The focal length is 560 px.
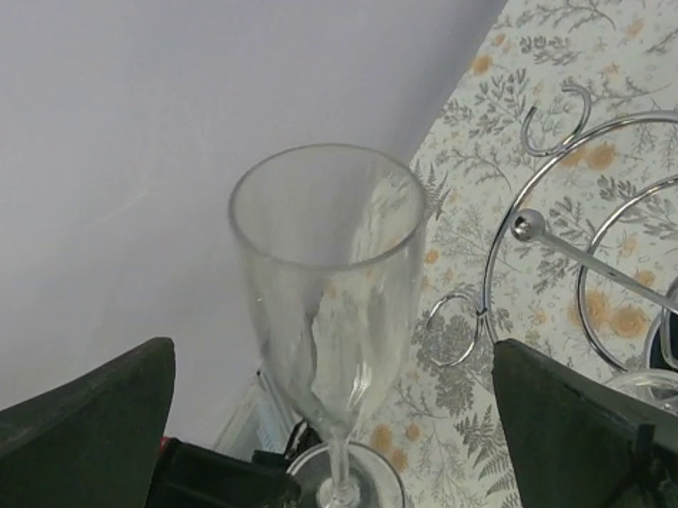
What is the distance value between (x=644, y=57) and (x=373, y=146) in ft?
1.310

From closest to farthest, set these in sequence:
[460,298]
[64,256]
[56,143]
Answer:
[460,298], [56,143], [64,256]

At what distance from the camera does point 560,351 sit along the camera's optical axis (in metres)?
0.537

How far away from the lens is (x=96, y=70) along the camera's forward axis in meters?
0.684

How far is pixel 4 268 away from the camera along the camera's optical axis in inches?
29.60

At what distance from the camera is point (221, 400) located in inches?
39.38

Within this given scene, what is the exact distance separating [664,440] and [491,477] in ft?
1.723

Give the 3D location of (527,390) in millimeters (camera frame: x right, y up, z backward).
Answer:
(41, -29, -119)

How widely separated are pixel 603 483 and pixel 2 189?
0.786m

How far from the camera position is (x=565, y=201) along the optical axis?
1.924 feet

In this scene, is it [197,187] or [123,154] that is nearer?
[123,154]

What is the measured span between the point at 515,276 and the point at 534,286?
0.029 metres

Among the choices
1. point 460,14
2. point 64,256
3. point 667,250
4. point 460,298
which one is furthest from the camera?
point 460,14

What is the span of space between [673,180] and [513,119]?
0.237 meters

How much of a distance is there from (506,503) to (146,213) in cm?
58.7

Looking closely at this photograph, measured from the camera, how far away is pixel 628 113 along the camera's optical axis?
0.562 m

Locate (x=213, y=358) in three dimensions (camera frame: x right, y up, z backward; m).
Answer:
(-0.215, -0.180, -0.951)

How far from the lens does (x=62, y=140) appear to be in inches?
27.76

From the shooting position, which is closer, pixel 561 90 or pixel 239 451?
pixel 561 90

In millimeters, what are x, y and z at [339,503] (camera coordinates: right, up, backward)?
(0, -129, -283)

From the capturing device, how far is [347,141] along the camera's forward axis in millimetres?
854

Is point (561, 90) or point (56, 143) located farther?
point (56, 143)

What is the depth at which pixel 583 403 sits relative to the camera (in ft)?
0.307
